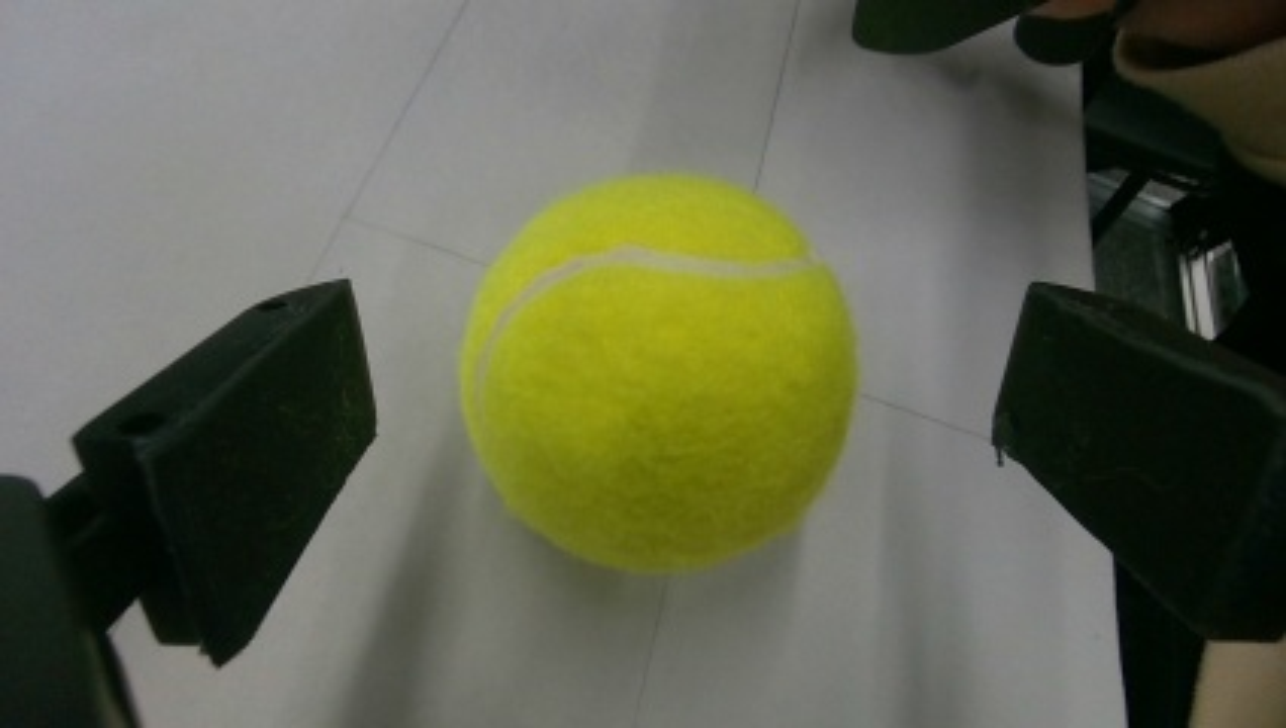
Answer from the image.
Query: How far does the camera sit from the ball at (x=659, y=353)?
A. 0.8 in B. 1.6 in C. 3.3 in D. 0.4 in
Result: C. 3.3 in
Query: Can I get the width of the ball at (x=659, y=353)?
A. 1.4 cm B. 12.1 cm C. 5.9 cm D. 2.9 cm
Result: C. 5.9 cm
